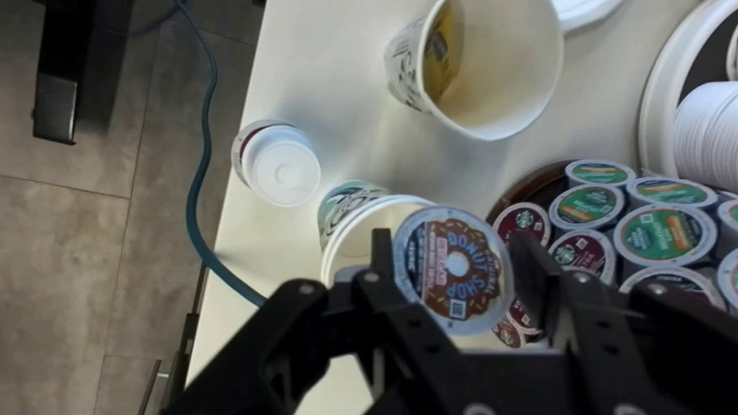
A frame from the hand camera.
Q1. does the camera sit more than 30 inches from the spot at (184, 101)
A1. yes

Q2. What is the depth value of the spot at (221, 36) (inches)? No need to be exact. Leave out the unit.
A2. 40

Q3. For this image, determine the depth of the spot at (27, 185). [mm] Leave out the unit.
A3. 1021

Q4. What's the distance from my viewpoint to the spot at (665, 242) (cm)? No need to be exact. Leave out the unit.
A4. 25

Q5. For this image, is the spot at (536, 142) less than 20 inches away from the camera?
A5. yes

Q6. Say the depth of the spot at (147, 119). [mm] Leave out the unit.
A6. 1044

